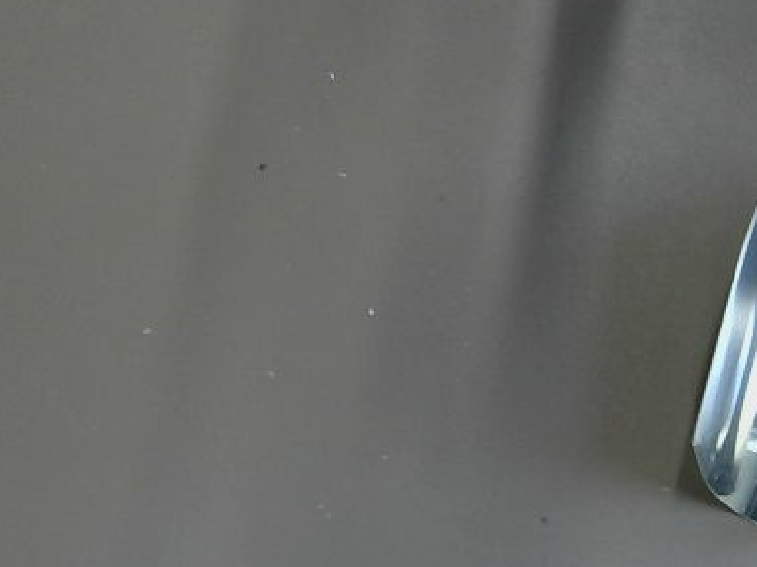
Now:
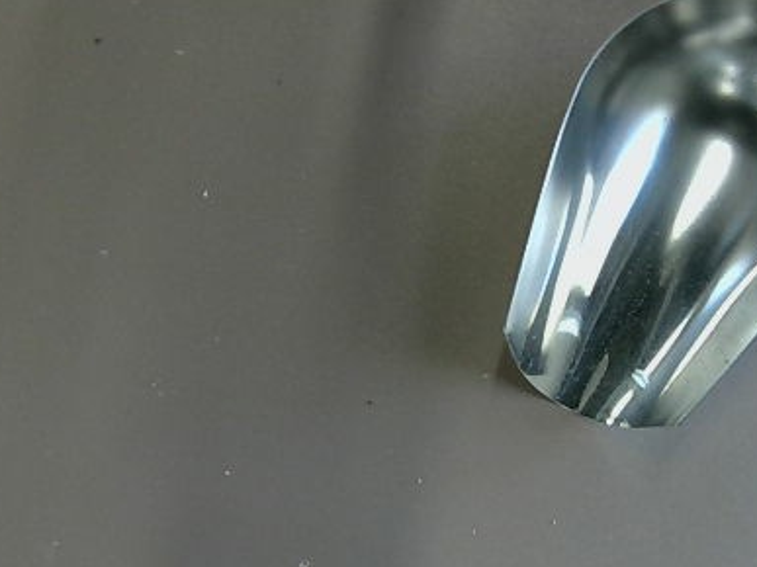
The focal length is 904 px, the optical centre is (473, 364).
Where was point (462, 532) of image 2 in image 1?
out of view
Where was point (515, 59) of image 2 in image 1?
[679, 167]
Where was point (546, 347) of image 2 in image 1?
[737, 460]
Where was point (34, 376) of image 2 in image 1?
[202, 500]
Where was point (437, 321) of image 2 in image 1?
[611, 434]
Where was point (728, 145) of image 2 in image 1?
out of view
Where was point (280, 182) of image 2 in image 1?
[446, 298]
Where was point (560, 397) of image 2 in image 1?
[750, 513]
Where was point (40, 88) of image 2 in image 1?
[207, 215]
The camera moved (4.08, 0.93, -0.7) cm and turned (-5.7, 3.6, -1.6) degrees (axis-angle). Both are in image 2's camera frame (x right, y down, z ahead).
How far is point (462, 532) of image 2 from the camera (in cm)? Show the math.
In image 1: out of view, so can't triangulate
Estimated depth ~ 32.0 cm
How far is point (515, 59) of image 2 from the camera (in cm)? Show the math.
In image 1: (679, 167)
Lens distortion: small
With the camera's turn undone = (679, 167) rotated by (5.7, -3.6, 1.6) degrees = (631, 79)
Shift in x = 631 - 515 = 116 px
Pixels from centre = 631 - 473 = 158 px
Depth = (focal length * move right - pixels from centre * move ahead) / shift = (904 * 4.08 - 158 * (-0.7)) / 116 = (3688.32 - (-110.6)) / 116 = 3798.92 / 116 = 32.7 cm
